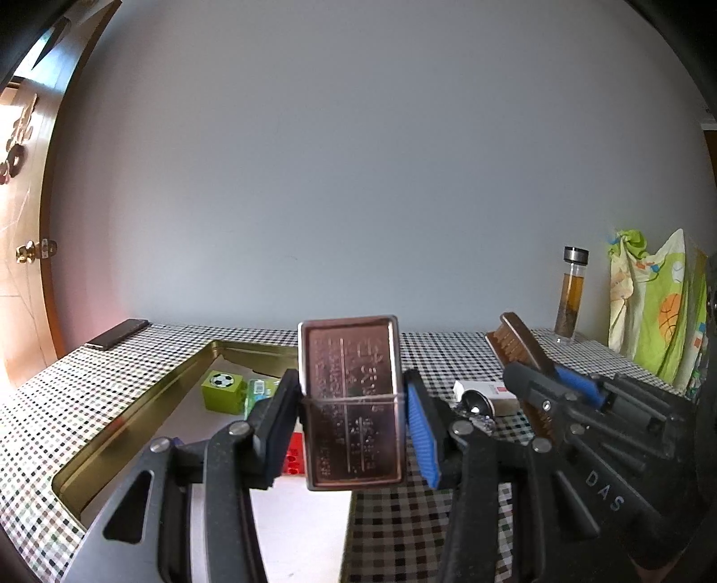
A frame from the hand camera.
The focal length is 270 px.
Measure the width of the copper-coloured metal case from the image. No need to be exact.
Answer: Approximately 4 cm.
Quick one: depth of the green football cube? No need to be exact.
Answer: Approximately 24 cm.
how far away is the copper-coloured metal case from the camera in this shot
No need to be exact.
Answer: Approximately 10 cm.
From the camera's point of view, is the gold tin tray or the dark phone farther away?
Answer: The dark phone.
